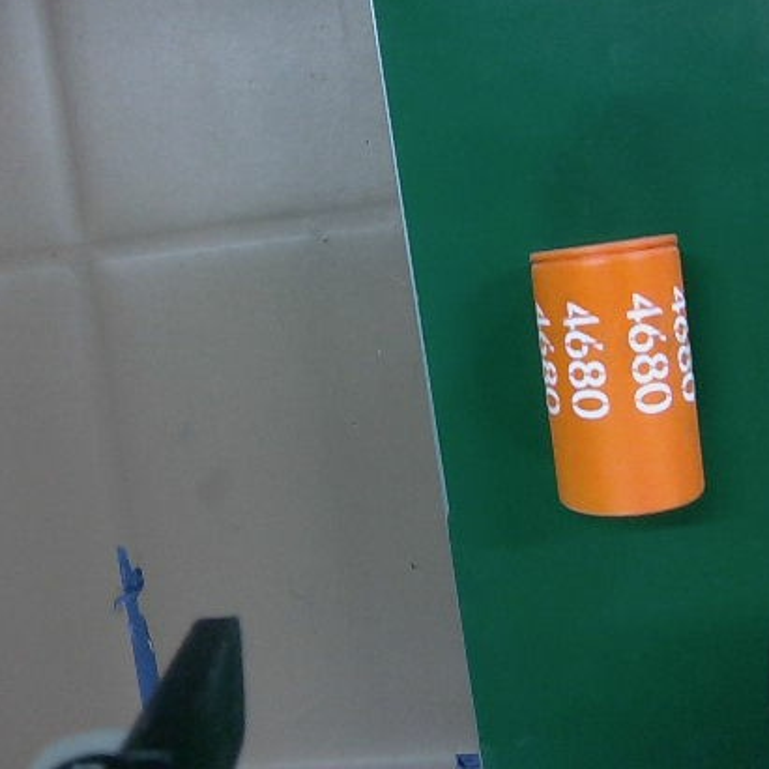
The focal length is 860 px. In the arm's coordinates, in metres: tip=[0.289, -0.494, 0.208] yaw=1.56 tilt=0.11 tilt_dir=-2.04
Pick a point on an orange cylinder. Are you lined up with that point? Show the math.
Orange cylinder: at (618, 375)
Going straight down, the gripper lands at: (513, 471)
Offset right in the image: about 0.032 m
Offset up in the image: about 0.037 m
Image right, in the arm's axes = (cos(yaw), sin(yaw)) = (cos(1.56), sin(1.56)) = (0.011, 1.000)
Image up, in the arm's axes = (-sin(yaw), cos(yaw)) = (-1.000, 0.011)
Move = offset right * image right + offset up * image up = 0.032 * (0.011, 1.000) + 0.037 * (-1.000, 0.011) = (-0.037, 0.032) m
Target = tip + move = (0.289, -0.494) + (-0.037, 0.032) = (0.252, -0.462) m
Length of the move = sqrt((-0.037)^2 + 0.032^2) = 0.049 m
Lined up (within 0.02 m)? 0.049 >= 0.02, so no
